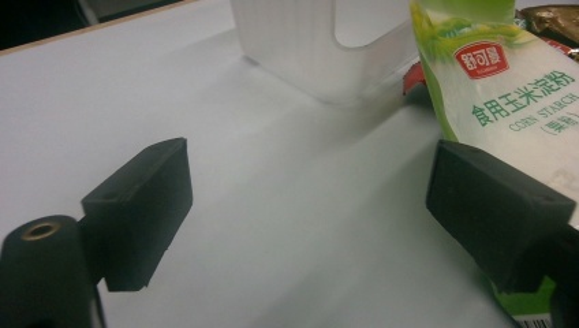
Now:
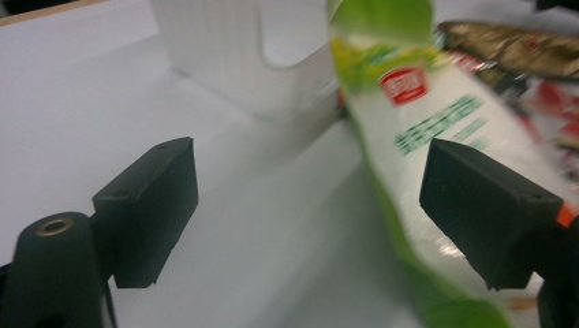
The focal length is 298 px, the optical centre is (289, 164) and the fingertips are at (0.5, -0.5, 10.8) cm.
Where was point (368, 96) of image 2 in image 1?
[443, 67]
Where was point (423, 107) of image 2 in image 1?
[503, 82]
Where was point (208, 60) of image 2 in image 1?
[278, 47]
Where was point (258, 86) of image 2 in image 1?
[326, 69]
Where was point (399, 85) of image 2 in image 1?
[476, 59]
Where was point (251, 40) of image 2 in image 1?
[324, 23]
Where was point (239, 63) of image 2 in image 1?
[309, 46]
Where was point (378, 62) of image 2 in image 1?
[455, 35]
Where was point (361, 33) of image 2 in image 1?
[437, 8]
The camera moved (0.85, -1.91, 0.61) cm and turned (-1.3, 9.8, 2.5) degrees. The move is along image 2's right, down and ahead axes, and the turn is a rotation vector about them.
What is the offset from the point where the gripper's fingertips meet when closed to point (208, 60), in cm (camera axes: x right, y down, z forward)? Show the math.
Same point in image 1: (278, 47)
Lens distortion: small
Corrected for the turn = (278, 47) rotated by (1.3, -9.8, -2.5) degrees = (220, 38)
Disparity in y = 38 - 60 = -22 px
Pixels from centre = 38 - 164 = -126 px
Depth = (focal length · move down - pixels from centre · move ahead) / disparity = (298 · (-1.91) - (-126) · 0.61) / (-22) = (-569.18 - (-76.86)) / (-22) = -492.32 / (-22) = 22.4 cm
Right of the camera = (x - centre x) · depth / focal length = (208 - 289) · 22.4 / 298 = -6.1 cm
Down from the camera = (y - centre y) · depth / focal length = (60 - 164) · 22.4 / 298 = -7.8 cm
Offset = (right, down, depth) - fingertips = (-6.1, -7.8, 22.4) - (0.5, -0.5, 10.8) = (-6.6, -7.3, 11.6) cm
Between the fingers? no
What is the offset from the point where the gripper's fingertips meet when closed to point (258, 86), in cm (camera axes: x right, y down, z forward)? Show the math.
Same point in image 1: (326, 69)
Lens distortion: small
Corrected for the turn = (326, 69) rotated by (1.3, -9.8, -2.5) degrees = (271, 62)
Disparity in y = 62 - 86 = -24 px
Pixels from centre = 62 - 164 = -102 px
Depth = (focal length · move down - pixels from centre · move ahead) / disparity = (298 · (-1.91) - (-102) · 0.61) / (-24) = (-569.18 - (-62.22)) / (-24) = -506.96 / (-24) = 21.1 cm
Right of the camera = (x - centre x) · depth / focal length = (258 - 289) · 21.1 / 298 = -2.2 cm
Down from the camera = (y - centre y) · depth / focal length = (86 - 164) · 21.1 / 298 = -5.5 cm
Offset = (right, down, depth) - fingertips = (-2.2, -5.5, 21.1) - (0.5, -0.5, 10.8) = (-2.7, -5.0, 10.3) cm
Between the fingers? no
